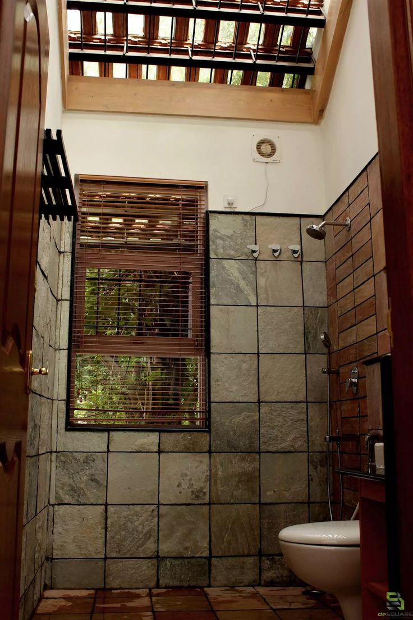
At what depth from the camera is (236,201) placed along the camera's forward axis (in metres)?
3.65

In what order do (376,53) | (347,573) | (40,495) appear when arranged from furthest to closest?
(40,495) > (347,573) > (376,53)

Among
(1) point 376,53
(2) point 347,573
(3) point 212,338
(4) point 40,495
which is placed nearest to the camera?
(1) point 376,53

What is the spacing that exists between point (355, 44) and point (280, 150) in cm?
78

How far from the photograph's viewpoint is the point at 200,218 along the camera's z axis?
3.65m

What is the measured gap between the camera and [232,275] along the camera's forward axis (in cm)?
353

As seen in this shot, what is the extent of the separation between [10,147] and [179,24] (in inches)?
113

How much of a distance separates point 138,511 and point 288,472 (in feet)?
2.83

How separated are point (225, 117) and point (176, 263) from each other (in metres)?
1.00

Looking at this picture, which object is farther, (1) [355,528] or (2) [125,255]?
(2) [125,255]

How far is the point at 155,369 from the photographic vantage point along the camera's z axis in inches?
135

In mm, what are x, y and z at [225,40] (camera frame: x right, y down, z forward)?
(117, -1683, 3662)

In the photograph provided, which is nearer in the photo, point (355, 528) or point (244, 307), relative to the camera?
point (355, 528)

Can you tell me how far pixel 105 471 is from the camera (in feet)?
10.5

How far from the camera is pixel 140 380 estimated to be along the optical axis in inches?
133

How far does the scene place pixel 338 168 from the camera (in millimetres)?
3506

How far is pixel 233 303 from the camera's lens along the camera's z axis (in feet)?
11.5

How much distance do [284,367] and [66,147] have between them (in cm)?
188

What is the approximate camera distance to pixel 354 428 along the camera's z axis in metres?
3.08

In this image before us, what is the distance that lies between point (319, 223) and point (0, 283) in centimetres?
288

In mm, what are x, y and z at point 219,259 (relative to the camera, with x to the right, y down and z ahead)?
(80, -306, 3537)

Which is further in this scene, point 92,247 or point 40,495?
point 92,247

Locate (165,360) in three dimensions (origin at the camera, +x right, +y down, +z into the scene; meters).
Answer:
(-0.24, 0.30, 3.45)
